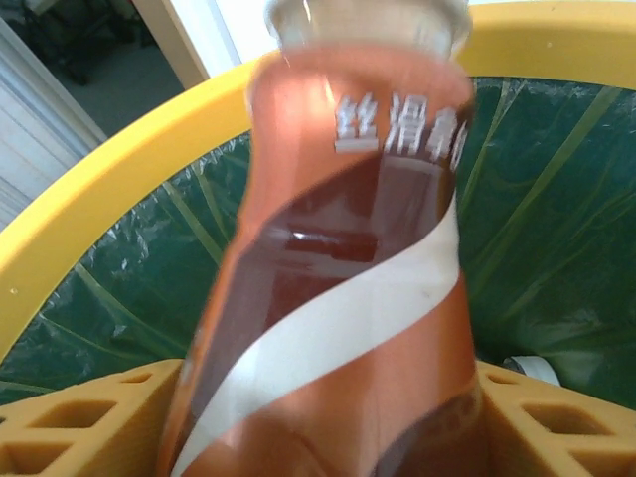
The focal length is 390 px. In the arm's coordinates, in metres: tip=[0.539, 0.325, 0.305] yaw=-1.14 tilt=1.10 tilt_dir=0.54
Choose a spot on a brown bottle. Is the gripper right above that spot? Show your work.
Brown bottle: pixel (338, 298)
Where the gripper would land: (318, 377)
Offset right in the image: about 0.011 m
Offset up in the image: about 0.003 m
Image right, in the arm's axes = (cos(yaw), sin(yaw)) = (cos(-1.14), sin(-1.14)) = (0.418, -0.909)
Image up, in the arm's axes = (-sin(yaw), cos(yaw)) = (0.909, 0.418)
Move = offset right * image right + offset up * image up = 0.011 * (0.418, -0.909) + 0.003 * (0.909, 0.418) = (0.007, -0.009) m
New position = tip + move = (0.539, 0.325) + (0.007, -0.009) = (0.546, 0.316) m
Distance to move = sqrt(0.007^2 + (-0.009)^2) = 0.011 m
Lined up (within 0.02 m)? 0.011 < 0.02, so yes
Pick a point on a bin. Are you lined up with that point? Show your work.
Bin: pixel (119, 189)
Where the gripper would land: (318, 377)
Offset right in the image: about -0.066 m
Offset up in the image: about 0.061 m
Image right, in the arm's axes = (cos(yaw), sin(yaw)) = (cos(-1.14), sin(-1.14)) = (0.418, -0.909)
Image up, in the arm's axes = (-sin(yaw), cos(yaw)) = (0.909, 0.418)
Move = offset right * image right + offset up * image up = -0.066 * (0.418, -0.909) + 0.061 * (0.909, 0.418) = (0.028, 0.085) m
New position = tip + move = (0.539, 0.325) + (0.028, 0.085) = (0.567, 0.410) m
Distance to move = sqrt(0.028^2 + 0.085^2) = 0.089 m
Lined up (within 0.02 m)? 0.089 >= 0.02, so no
